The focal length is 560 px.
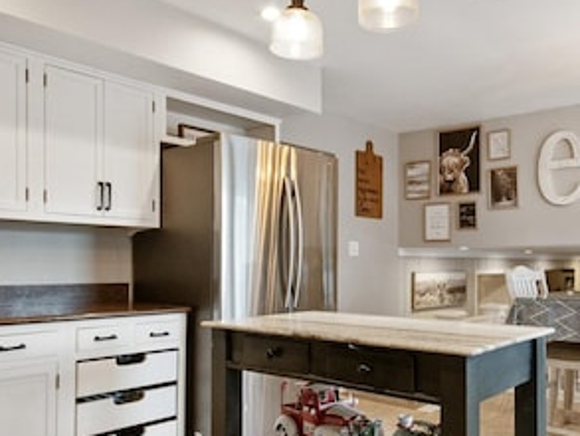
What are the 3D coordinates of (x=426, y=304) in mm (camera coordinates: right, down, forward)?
(1363, 857, 5409)

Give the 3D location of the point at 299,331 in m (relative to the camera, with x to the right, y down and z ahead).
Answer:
(0.04, 0.35, 1.71)

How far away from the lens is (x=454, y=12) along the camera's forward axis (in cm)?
292

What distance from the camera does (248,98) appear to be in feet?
11.3

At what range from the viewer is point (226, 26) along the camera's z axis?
10.5 feet

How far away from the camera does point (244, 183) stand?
3.03 meters

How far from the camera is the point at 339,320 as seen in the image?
2004mm

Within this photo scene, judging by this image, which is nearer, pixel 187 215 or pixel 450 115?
pixel 187 215

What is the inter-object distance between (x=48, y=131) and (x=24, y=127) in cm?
10

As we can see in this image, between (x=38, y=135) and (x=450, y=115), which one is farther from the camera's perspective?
(x=450, y=115)

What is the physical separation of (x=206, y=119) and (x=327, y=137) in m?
1.24

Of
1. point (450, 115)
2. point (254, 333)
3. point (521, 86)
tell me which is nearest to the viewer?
point (254, 333)

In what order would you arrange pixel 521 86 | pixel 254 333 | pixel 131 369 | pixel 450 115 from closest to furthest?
pixel 254 333 < pixel 131 369 < pixel 521 86 < pixel 450 115

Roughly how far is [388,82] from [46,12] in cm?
223

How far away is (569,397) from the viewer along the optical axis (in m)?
3.41

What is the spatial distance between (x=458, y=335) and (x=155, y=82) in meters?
2.29

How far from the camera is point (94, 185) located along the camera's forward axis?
2967mm

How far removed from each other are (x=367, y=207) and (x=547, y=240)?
156cm

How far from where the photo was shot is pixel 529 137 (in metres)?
4.52

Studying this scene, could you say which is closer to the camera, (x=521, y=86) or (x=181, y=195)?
(x=181, y=195)

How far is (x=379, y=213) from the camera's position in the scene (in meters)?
5.16

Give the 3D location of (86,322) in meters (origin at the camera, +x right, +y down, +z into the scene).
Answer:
(-0.90, 0.48, 2.65)

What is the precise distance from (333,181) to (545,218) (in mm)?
2017
